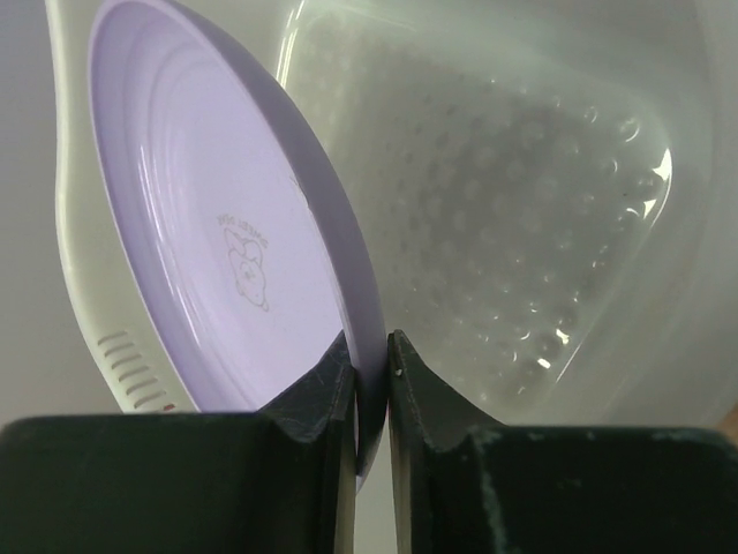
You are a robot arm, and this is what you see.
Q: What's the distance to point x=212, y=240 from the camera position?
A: approx. 8.1 inches
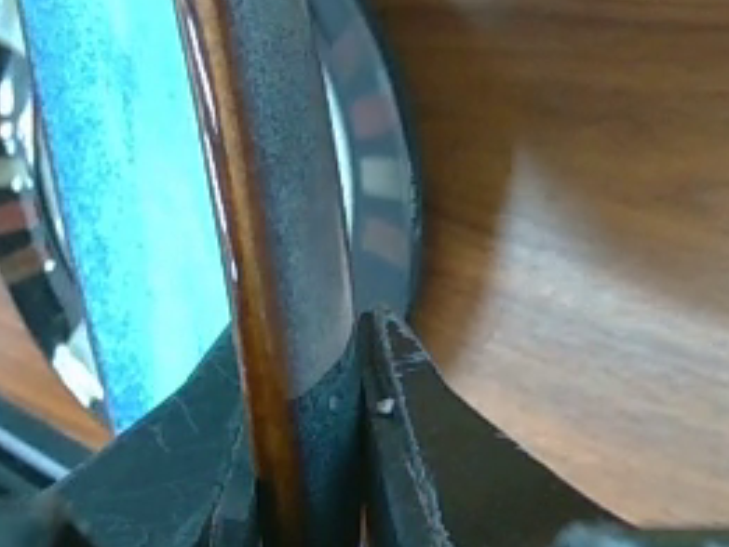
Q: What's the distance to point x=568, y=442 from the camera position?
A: approx. 13.0 inches
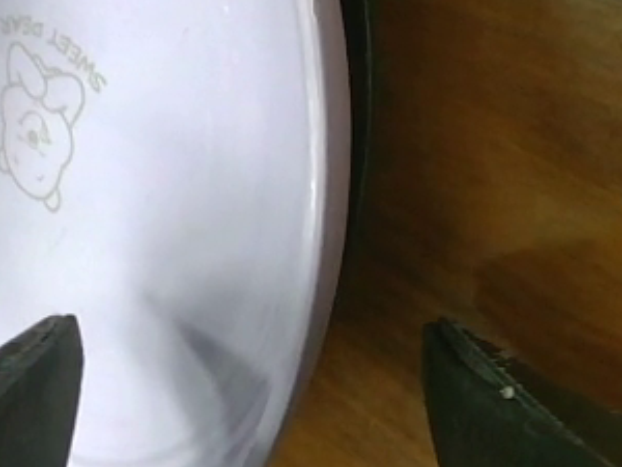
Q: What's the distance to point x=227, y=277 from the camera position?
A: approx. 6.4 inches
